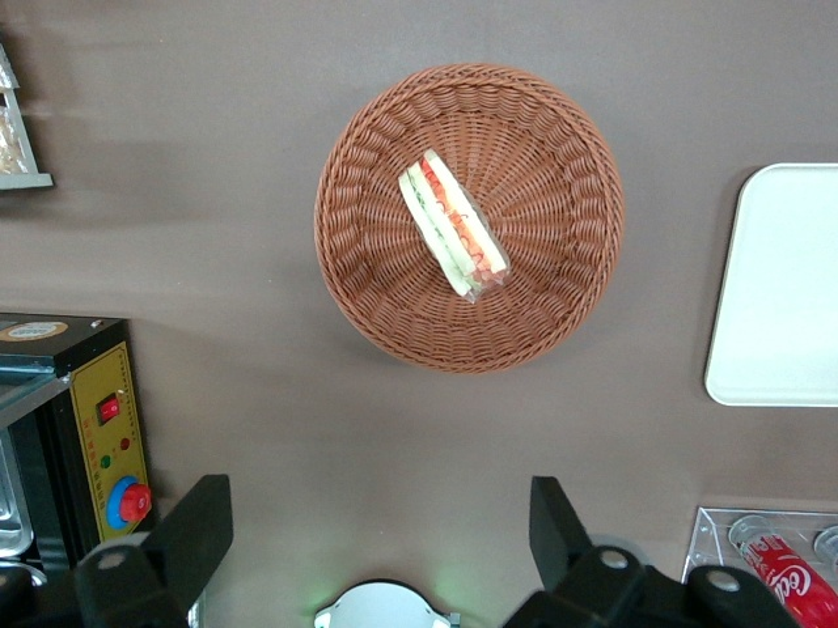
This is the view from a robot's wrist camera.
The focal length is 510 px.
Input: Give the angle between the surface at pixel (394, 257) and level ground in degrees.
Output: around 4°
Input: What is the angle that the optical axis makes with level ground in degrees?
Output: around 72°
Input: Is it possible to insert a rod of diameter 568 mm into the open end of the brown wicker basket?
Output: no
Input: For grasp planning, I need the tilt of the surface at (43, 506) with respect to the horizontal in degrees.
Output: around 3°
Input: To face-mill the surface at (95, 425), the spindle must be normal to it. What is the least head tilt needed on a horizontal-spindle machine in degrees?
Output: around 0°
